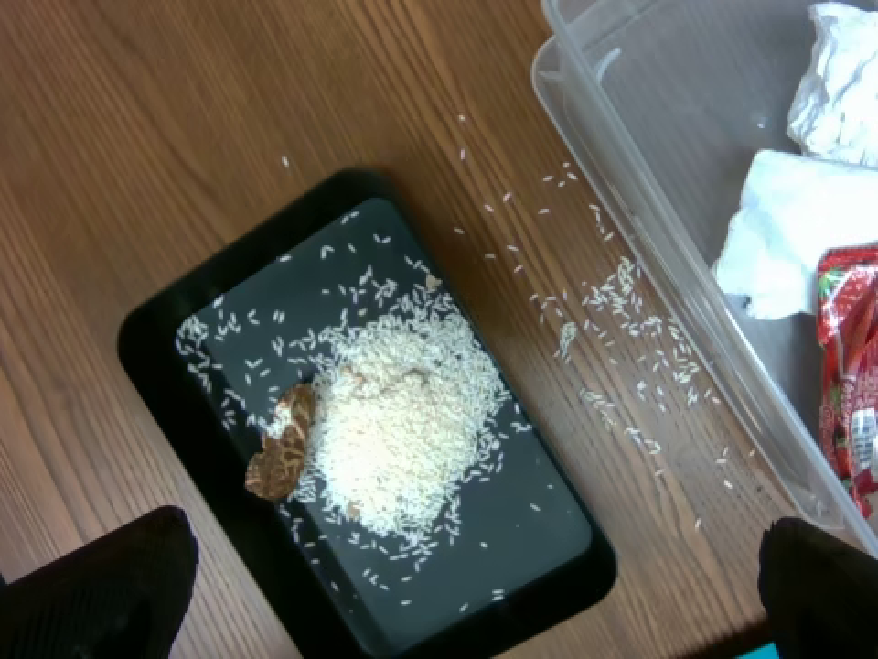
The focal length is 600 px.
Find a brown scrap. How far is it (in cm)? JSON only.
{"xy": [280, 460], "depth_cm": 34.8}
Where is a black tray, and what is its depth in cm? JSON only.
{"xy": [535, 568], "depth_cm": 36.1}
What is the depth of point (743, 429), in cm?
34.4
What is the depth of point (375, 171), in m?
0.35
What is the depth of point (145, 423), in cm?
37.9
